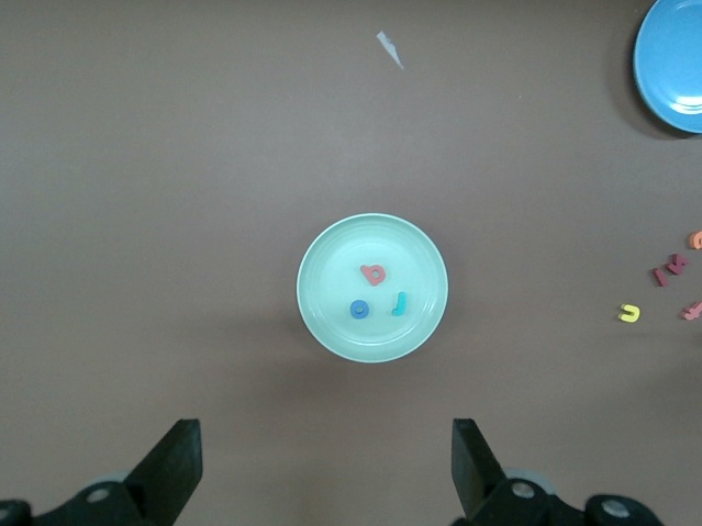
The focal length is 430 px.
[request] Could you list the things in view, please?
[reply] Two plates, small colourful letter-shaped pieces, a small whitish scrap or mark, gripper fingers.
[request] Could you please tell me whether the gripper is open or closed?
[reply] It is open.
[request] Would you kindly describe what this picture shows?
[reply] A robot gripper is over a grey-brown surface with a pale green plate holding three small colourful letter-shaped pieces, a blue plate in the top right corner, and more small pieces scattered at the right.
[request] Tell me how far into the scene the spot at pixel x=494, y=409 sits, measured from the camera.
[reply] About 60.3cm
[request] Please tell me the depth of the spot at pixel x=245, y=265 as seen from the camera.
[reply] About 57.2cm
